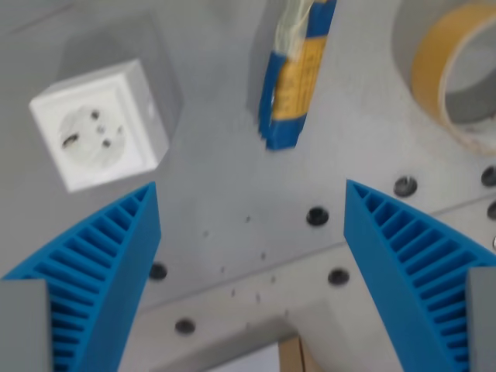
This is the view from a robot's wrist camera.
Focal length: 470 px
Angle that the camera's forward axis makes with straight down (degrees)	24
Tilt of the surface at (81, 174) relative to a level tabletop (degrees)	1
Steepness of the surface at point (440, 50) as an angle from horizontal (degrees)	89
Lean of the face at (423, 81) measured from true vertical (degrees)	2
